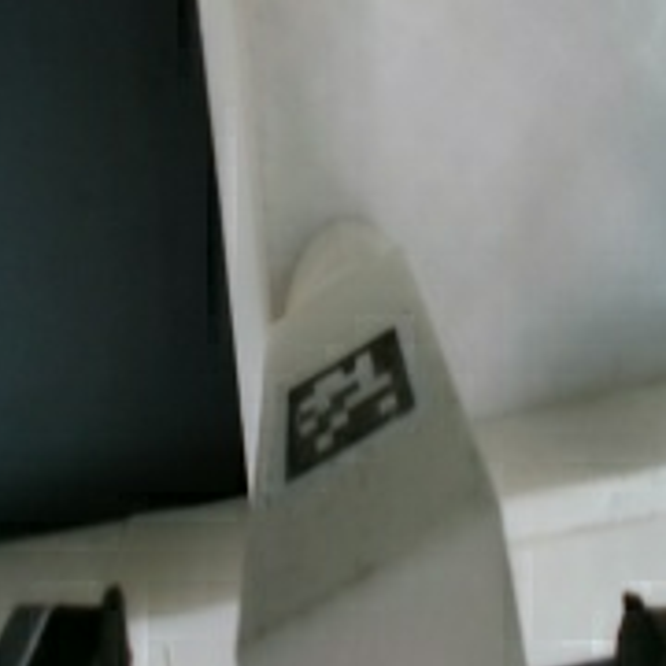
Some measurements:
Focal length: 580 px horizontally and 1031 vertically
From the camera, how far is the spot at pixel (120, 286), in cm? No need to be exact.
around 15 centimetres
what is distance between the spot at pixel (382, 305) and the spot at pixel (120, 286)
Measure in cm. No need to be exact.
around 8 centimetres
Which of the two, the spot at pixel (46, 61) or the spot at pixel (382, 305), is further from the camera?
the spot at pixel (46, 61)
What is the direct line distance between the spot at pixel (438, 257) and the spot at pixel (46, 61), in cm? No need to be exact.
around 10 centimetres
Give me the depth of the spot at pixel (438, 257). Measure in cm. No need to be exact.
around 15 centimetres
Is the spot at pixel (653, 412) more in the foreground than the spot at pixel (364, 534)? (yes/no)
no
Distance from the spot at pixel (46, 31) to the spot at pixel (653, 412), in cm? No need to be exact.
around 16 centimetres
